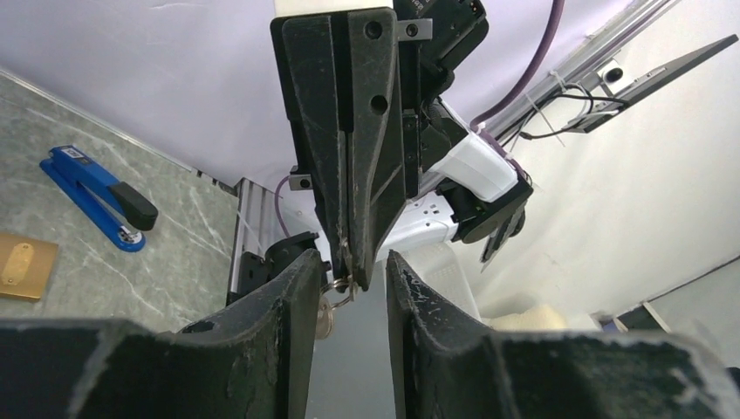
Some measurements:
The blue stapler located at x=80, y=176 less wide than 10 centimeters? Yep.
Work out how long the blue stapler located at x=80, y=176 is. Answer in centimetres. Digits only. 13.7
